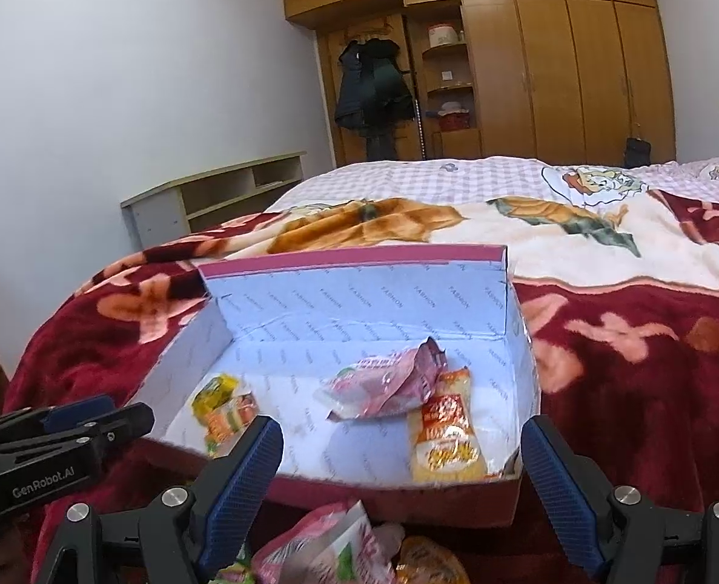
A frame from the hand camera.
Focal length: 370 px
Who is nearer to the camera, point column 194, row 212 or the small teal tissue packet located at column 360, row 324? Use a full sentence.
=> I can't see the small teal tissue packet here.
what is distance of point column 312, row 187 to the camera
Measure in centimeters. Use a full sentence.
=> In this image, the depth of point column 312, row 187 is roughly 112cm.
Report the depth value at the pink packet located at column 337, row 574. Measure in centimeters. Use a full sentence.
=> The depth of the pink packet located at column 337, row 574 is 10cm.
